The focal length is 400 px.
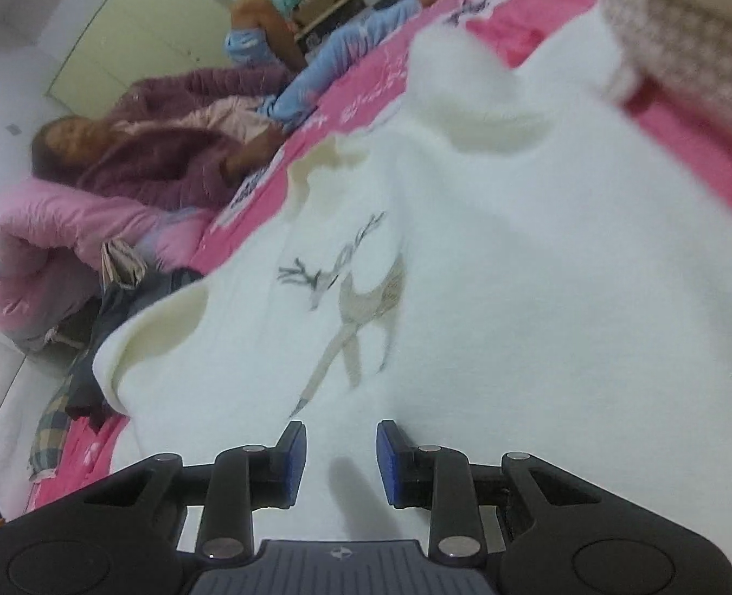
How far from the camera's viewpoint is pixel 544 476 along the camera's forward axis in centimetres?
7.9

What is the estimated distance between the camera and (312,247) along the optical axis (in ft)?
1.124

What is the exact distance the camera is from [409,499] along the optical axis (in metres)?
0.092

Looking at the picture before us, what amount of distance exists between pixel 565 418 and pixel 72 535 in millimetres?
146

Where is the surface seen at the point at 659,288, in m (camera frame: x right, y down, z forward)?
(0.112, -0.006, 0.125)

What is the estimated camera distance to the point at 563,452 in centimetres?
12.0

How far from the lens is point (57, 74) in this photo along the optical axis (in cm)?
159.6

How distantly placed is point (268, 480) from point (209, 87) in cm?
120.9

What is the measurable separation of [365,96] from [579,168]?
0.495 metres

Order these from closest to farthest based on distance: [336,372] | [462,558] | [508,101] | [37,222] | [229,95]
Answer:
[462,558], [336,372], [508,101], [37,222], [229,95]

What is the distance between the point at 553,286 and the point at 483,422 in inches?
2.57

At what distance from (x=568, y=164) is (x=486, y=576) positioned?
0.208 metres

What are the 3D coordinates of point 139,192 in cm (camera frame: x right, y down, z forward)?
(-56.2, -27.6, 88.2)

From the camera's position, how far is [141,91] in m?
0.906

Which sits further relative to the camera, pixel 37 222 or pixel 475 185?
pixel 37 222

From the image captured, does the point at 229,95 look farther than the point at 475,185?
Yes

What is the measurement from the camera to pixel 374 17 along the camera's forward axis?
895mm

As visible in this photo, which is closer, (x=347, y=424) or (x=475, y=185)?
(x=347, y=424)

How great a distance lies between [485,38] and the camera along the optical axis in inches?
16.88

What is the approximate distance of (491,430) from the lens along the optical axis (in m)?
0.141

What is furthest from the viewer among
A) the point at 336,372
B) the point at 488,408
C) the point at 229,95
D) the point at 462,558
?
the point at 229,95

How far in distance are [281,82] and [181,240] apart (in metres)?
0.536

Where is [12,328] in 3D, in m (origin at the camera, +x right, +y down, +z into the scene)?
(-1.030, 0.062, 0.848)
